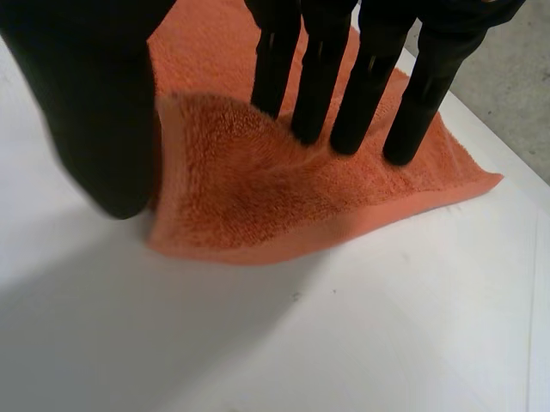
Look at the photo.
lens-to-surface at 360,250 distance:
195 mm
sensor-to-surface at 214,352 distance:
119 mm
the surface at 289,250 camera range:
157 mm
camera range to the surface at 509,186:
426 mm
